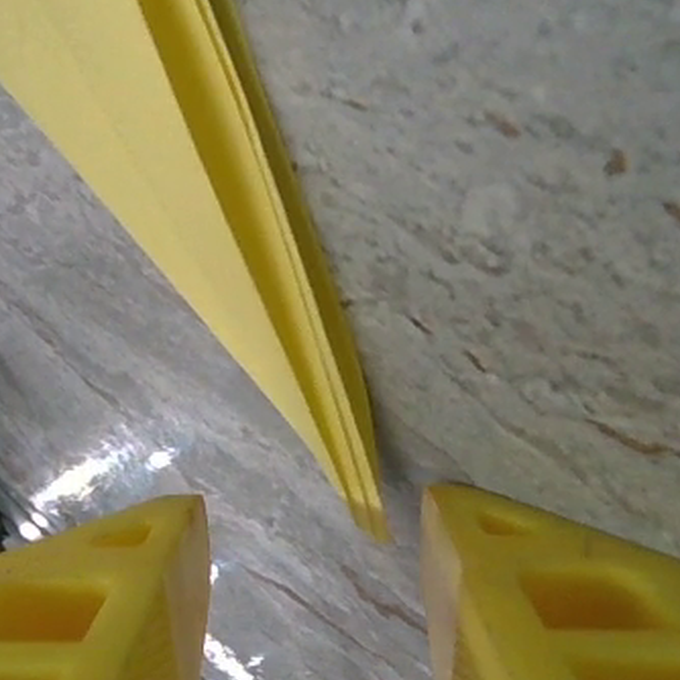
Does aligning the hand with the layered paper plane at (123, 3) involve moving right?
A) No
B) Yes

A

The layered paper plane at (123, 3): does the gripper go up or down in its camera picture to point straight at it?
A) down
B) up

B

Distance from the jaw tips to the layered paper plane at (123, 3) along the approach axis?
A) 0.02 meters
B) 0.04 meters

A

